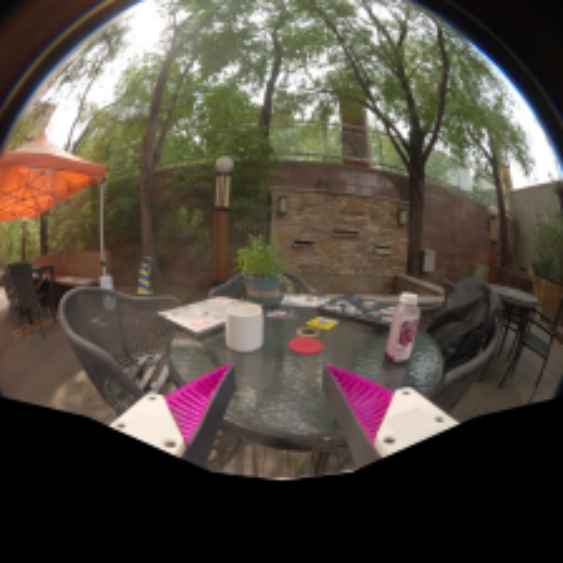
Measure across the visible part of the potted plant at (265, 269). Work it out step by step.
Physical span ≈ 16.8 cm
Opposite edges: (244, 276), (285, 263)
Span in pixels = √((285 - 244)² + (276 - 263)²) = 43 px
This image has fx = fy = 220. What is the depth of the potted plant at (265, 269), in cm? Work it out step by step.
Depth = focal length × physical span / span in pixels = 220 × 16.8 / 43 = 86.0 cm
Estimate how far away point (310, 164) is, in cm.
315.6
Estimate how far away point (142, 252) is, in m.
2.88
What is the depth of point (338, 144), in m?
3.08
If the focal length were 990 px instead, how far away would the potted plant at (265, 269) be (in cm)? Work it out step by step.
Depth = focal length × physical span / span in pixels = 990 × 16.8 / 43 = 386.8 cm
